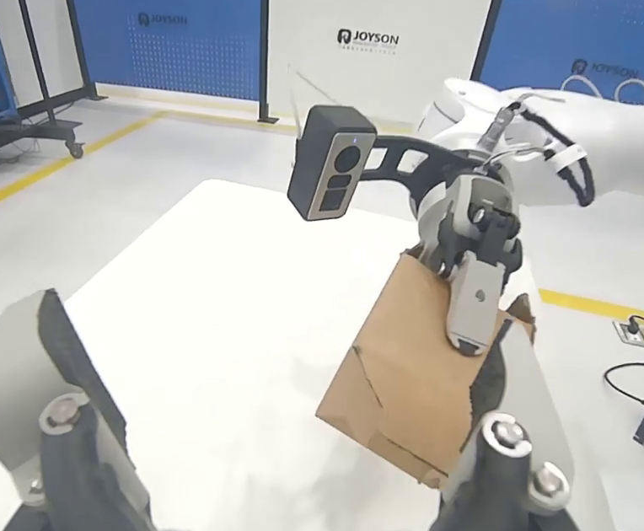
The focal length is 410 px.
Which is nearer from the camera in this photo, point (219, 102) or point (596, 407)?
point (596, 407)

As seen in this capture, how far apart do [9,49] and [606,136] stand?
335.1 cm

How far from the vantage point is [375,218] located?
0.741 m

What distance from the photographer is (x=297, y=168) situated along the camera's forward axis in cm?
26.5

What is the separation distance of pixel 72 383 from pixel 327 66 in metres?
3.151

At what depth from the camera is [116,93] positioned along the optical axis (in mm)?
3381

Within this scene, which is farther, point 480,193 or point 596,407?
point 596,407

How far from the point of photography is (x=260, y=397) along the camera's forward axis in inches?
15.27

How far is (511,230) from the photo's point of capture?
0.218 meters

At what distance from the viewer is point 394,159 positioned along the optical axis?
298mm

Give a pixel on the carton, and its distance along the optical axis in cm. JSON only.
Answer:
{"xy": [406, 374], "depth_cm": 18.1}

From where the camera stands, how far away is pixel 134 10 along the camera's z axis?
9.619 ft

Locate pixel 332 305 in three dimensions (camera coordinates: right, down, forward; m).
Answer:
(0.013, 0.052, 0.522)

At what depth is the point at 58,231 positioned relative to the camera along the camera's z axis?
167.5 cm

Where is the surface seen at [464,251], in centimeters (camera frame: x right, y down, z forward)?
(7.8, -0.7, 22.7)

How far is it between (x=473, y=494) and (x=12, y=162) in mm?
2869

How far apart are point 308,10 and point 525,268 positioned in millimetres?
2671

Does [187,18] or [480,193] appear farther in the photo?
[187,18]
